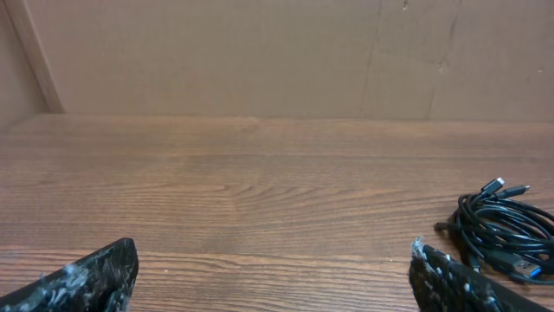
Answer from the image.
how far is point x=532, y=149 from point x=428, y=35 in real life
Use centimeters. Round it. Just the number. 28
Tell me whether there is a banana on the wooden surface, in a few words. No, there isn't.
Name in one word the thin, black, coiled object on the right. Cable
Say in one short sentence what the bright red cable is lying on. The cable is black, not bright red, and it lies on a wooden surface.
